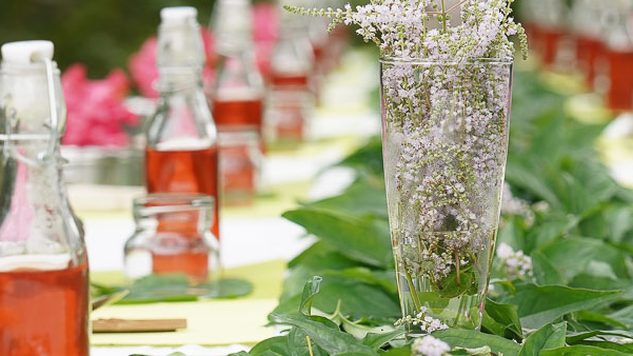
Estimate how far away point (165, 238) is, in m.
1.767
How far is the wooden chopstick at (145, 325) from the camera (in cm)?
156.0
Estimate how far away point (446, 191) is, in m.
1.296
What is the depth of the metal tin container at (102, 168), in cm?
239.5
